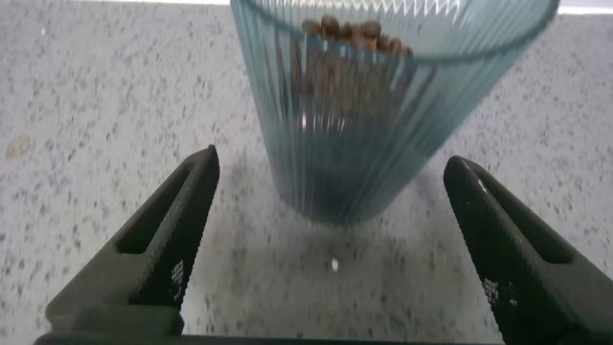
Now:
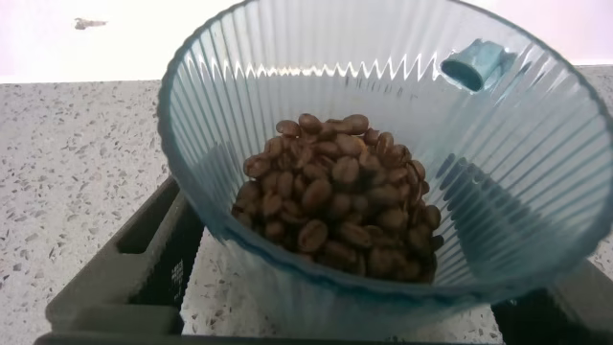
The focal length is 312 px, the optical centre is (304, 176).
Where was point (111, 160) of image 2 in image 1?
[153, 69]
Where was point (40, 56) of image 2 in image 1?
out of view
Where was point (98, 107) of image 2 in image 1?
[140, 26]
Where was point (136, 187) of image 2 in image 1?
[175, 92]
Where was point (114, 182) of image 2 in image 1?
[156, 87]
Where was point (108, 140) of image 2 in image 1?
[151, 53]
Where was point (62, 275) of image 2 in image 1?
[117, 153]
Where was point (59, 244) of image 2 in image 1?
[113, 131]
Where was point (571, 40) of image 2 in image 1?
out of view
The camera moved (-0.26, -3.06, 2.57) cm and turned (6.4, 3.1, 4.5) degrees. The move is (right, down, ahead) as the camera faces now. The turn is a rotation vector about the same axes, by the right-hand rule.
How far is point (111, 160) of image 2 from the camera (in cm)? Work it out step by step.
In image 1: (153, 69)
Lens distortion: small
Without the rotation = (153, 69) rotated by (-6.4, -3.1, -4.5) degrees = (130, 117)
Parallax in y = 117 − 160 = -43 px
Pixels from centre = 117 − 176 = -59 px
Depth = (focal length × move down − pixels from centre × move ahead) / parallax = (312 × (-3.06) − (-59) × 2.57) / (-43) = (-954.72 − (-151.63)) / (-43) = -803.09 / (-43) = 18.7 cm
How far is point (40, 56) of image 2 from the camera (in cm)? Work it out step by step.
In image 1: out of view, so can't triangulate
Depth ≈ 20.9 cm
